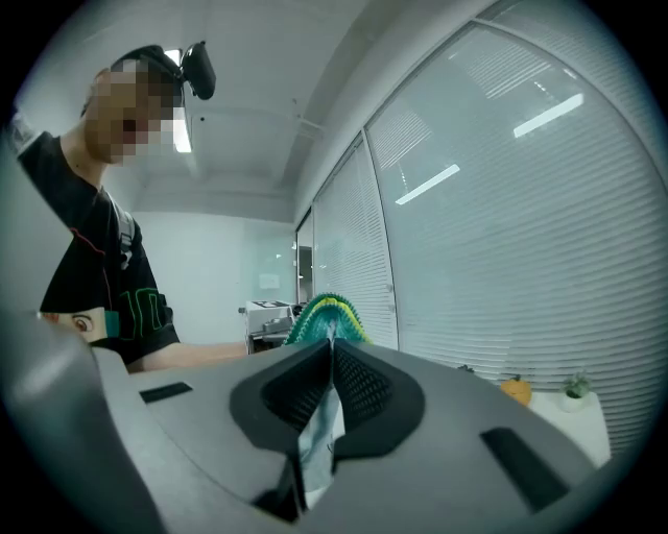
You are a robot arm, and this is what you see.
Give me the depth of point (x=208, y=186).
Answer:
It's about 2.17 meters away.
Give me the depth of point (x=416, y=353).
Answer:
It's about 0.59 meters away.
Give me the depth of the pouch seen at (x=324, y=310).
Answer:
It's about 0.11 meters away.
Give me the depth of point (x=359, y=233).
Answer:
It's about 1.03 meters away.
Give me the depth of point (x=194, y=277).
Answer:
It's about 1.84 meters away.
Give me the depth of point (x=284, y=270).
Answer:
It's about 2.45 meters away.
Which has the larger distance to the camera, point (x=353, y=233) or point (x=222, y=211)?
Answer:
Point (x=222, y=211) is further away.
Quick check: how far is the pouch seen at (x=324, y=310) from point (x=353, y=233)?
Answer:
1.03 meters
